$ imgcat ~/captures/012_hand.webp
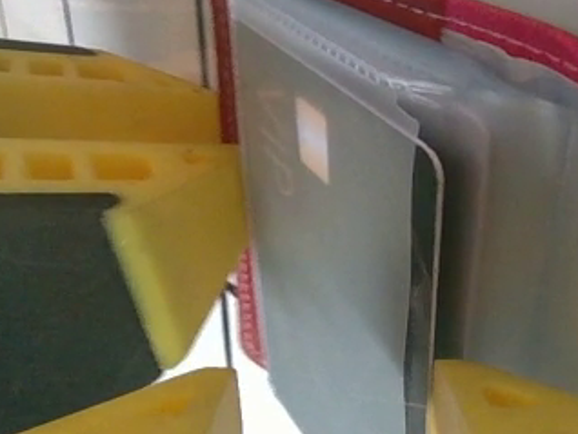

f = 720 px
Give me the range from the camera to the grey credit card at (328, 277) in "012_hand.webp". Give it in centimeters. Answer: Approximately 11.6 centimeters.
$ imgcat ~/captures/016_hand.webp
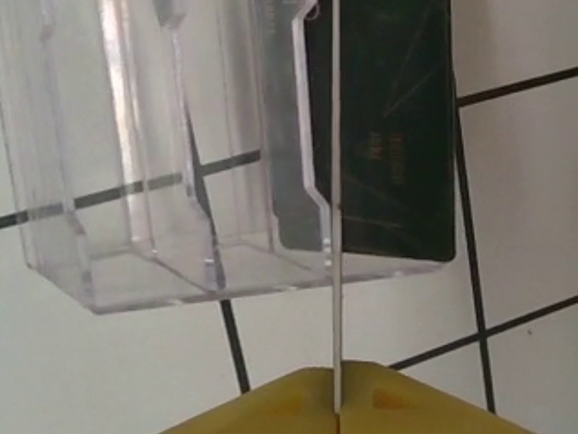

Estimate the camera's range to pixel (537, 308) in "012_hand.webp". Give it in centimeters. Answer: About 8.9 centimeters from the camera.
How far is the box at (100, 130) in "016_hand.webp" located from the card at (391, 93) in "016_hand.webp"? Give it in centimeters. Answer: Close to 9.6 centimeters.
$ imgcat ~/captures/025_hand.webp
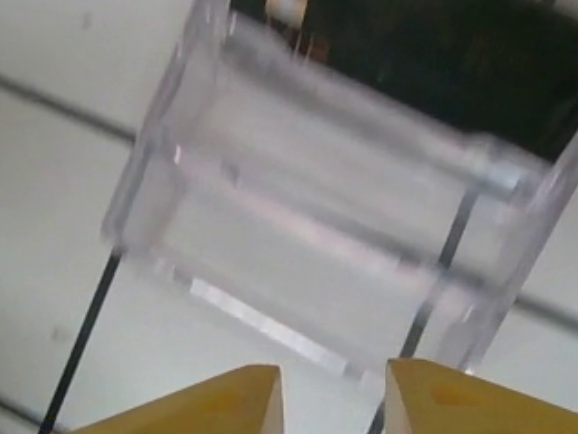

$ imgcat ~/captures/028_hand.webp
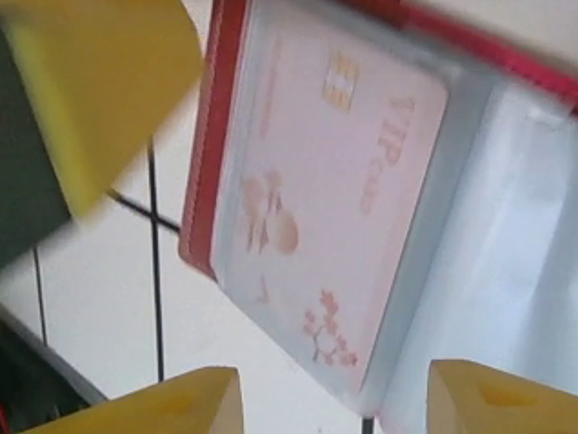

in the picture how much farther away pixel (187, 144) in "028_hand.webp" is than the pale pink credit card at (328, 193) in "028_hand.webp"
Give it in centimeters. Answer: Looks like 5.6 centimeters.
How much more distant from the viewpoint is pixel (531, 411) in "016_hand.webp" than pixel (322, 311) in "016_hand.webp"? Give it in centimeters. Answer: by 4.7 centimeters
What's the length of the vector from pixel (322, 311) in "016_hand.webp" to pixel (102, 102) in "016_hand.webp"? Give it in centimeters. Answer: 11.2 centimeters
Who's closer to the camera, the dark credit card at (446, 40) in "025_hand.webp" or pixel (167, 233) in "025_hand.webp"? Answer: Looks like the dark credit card at (446, 40) in "025_hand.webp".
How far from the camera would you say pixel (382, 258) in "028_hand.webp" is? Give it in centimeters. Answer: About 16.8 centimeters.
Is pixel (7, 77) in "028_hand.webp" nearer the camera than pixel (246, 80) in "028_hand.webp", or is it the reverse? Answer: Pixel (7, 77) in "028_hand.webp".
